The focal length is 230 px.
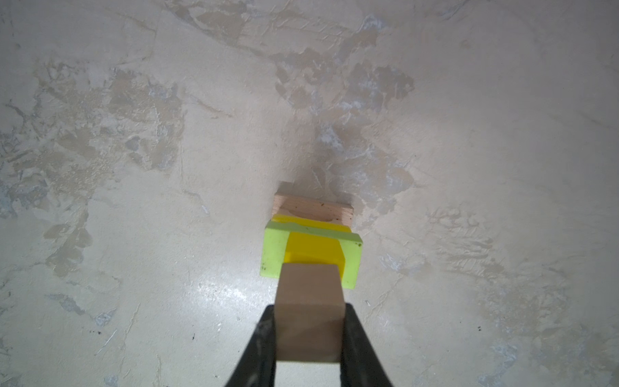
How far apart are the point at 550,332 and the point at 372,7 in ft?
1.18

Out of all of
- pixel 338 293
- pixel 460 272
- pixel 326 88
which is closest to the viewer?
pixel 338 293

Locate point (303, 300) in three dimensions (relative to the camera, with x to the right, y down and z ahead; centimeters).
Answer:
(-0.2, 3.6, 8.4)

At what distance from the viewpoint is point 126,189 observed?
0.23 meters

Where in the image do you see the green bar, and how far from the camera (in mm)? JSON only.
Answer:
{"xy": [272, 250], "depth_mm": 141}

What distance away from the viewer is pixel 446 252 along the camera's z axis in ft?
0.77

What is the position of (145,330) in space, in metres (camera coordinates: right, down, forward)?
(-0.176, 0.138, 0.247)

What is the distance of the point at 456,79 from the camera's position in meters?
0.21

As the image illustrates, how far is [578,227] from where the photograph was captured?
0.23m

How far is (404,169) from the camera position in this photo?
0.735 feet

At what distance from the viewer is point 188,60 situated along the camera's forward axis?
0.21 m

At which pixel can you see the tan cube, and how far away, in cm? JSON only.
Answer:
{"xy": [308, 296], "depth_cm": 8.6}

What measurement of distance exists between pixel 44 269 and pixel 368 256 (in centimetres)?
33.5

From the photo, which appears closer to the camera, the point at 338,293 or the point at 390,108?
the point at 338,293

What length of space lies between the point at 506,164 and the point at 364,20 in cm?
18.5

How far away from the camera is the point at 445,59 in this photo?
21.1 cm

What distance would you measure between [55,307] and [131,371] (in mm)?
102

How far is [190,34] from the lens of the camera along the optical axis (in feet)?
0.68
